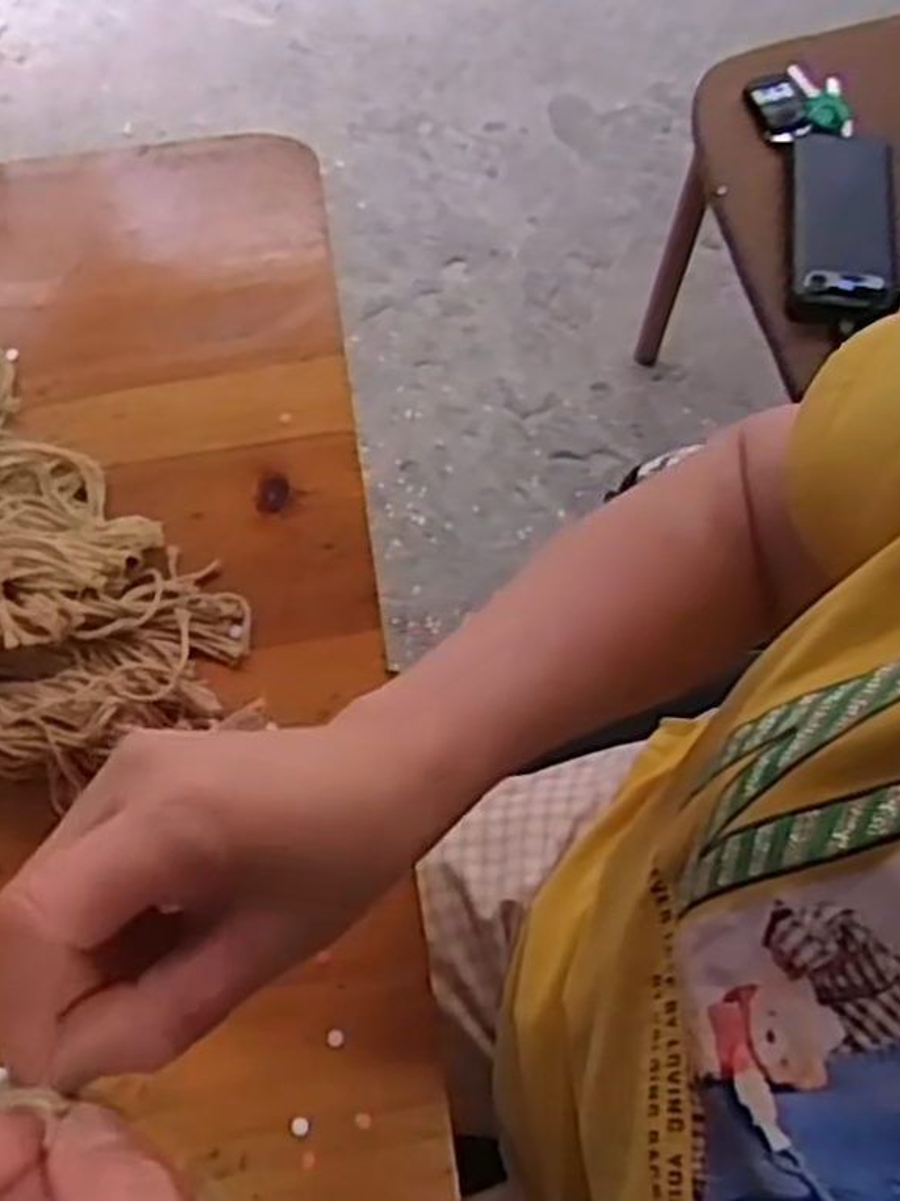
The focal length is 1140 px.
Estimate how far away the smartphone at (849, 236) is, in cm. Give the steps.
Opposite edges: (840, 137), (840, 313)
Real size parallel to the image plane ≈ 13.1 cm
Size in the image = 313 − 137 = 176 px
Distance = focal length × real size / size in the image = 1140 × 13.1 / 176 = 84.9 cm
